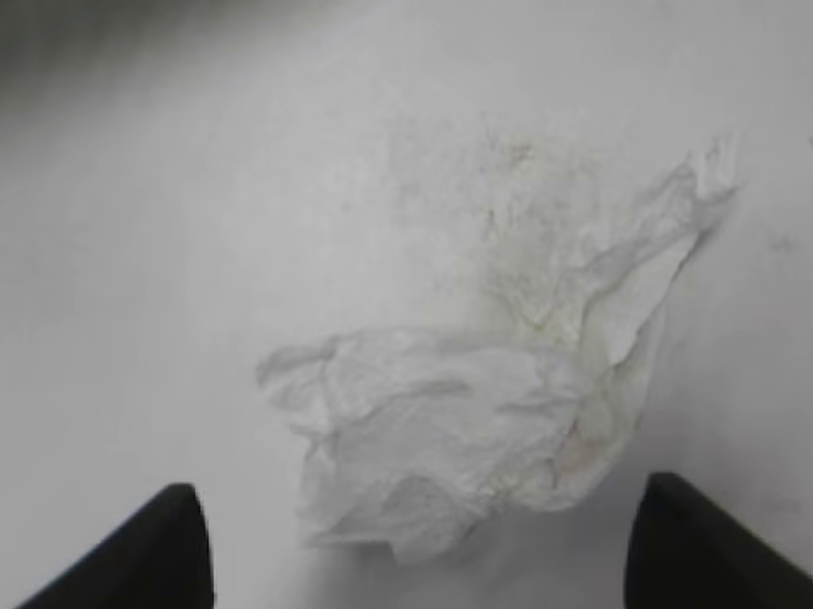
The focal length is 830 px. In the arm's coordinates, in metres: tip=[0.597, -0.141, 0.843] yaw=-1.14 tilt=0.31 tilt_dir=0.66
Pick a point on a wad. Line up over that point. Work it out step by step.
Wad: at (477, 416)
Going straight down, the gripper lands at: (436, 460)
Gap right in the picture ≈ 0.010 m
Gap up in the picture ≈ 0.009 m
Picture right, in the arm's axes = (cos(yaw), sin(yaw)) = (cos(-1.14), sin(-1.14)) = (0.418, -0.909)
Picture up, in the arm's axes = (-sin(yaw), cos(yaw)) = (0.909, 0.418)
Move = gap right × picture right + gap up × picture up = 0.010 × (0.418, -0.909) + 0.009 × (0.909, 0.418) = (0.012, -0.005) m
Goal = tip + move = (0.597, -0.141) + (0.012, -0.005) = (0.609, -0.146) m
Distance to move = √(0.012² + (-0.005)²) = 0.013 m
Lined up before the move (within 0.02 m)? 0.013 < 0.02, so yes
